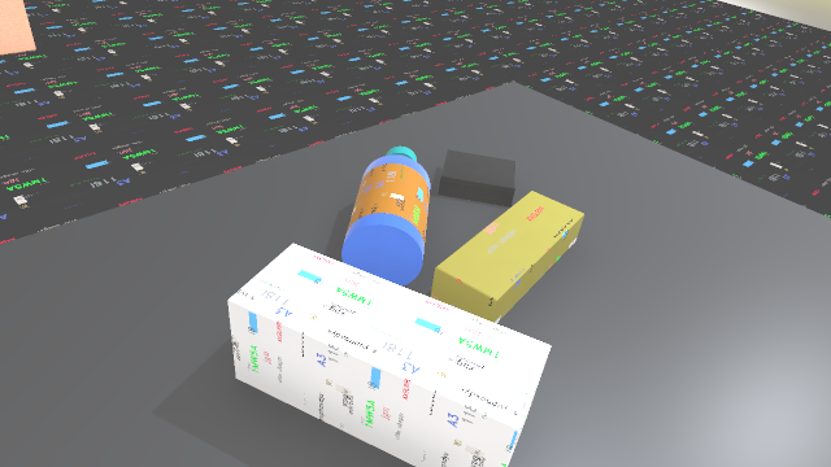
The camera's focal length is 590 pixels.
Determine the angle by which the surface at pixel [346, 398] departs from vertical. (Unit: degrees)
about 0°

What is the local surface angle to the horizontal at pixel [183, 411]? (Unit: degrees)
about 0°

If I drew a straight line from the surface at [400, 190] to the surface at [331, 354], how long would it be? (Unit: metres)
about 0.177 m

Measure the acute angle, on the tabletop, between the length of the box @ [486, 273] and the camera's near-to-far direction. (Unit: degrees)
about 32°

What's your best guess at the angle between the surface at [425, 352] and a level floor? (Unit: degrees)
about 0°

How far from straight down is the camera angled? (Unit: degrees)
about 54°

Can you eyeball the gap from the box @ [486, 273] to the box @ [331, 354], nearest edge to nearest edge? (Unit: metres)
about 0.060 m

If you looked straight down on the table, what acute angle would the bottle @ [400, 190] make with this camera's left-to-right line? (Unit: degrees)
about 86°

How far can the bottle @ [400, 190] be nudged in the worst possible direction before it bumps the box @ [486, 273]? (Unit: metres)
about 0.010 m

